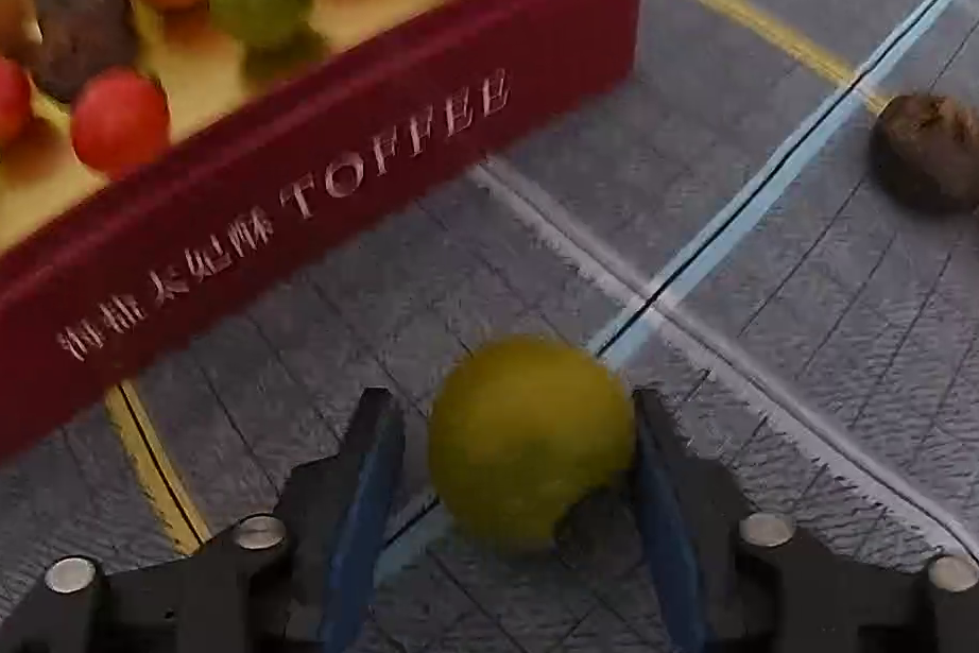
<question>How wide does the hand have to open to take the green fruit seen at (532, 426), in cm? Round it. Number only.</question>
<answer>3</answer>
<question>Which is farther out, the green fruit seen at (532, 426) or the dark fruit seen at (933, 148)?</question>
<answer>dark fruit</answer>
